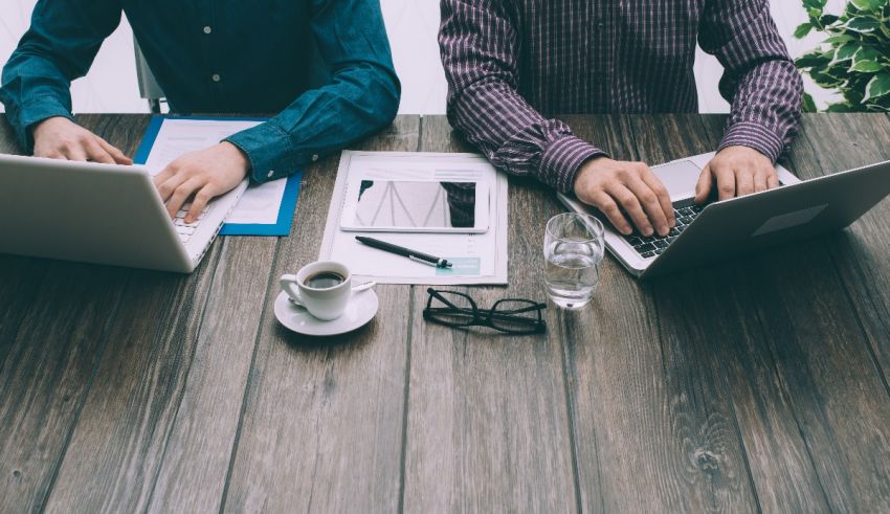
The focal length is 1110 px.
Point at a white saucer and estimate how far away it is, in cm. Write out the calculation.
Pixel: (321, 328)
Edge pixels: (276, 317), (376, 311)
Size in pixels = sqrt((376 - 276)**2 + (317 - 311)**2) = 100 px
True size ~ 11.2 cm
Distance = focal length * true size / size in pixels = 1110 * 11.2 / 100 = 124.3 cm
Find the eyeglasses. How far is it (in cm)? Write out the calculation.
Pixel: (485, 317)
Edge pixels: (426, 306), (546, 321)
Size in pixels = sqrt((546 - 426)**2 + (321 - 306)**2) = 121 px
True size ~ 13.7 cm
Distance = focal length * true size / size in pixels = 1110 * 13.7 / 121 = 125.7 cm
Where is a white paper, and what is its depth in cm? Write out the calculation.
Pixel: (443, 245)
Edge pixels: (330, 207), (506, 237)
Size in pixels = sqrt((506 - 330)**2 + (237 - 207)**2) = 179 px
True size ~ 21.9 cm
Distance = focal length * true size / size in pixels = 1110 * 21.9 / 179 = 135.8 cm
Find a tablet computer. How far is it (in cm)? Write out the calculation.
Pixel: (417, 206)
Edge pixels: (345, 208), (488, 206)
Size in pixels = sqrt((488 - 345)**2 + (208 - 206)**2) = 143 px
True size ~ 18.2 cm
Distance = focal length * true size / size in pixels = 1110 * 18.2 / 143 = 141.3 cm
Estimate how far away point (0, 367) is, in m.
1.218
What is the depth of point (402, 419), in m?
1.162
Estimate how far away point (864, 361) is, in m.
1.226
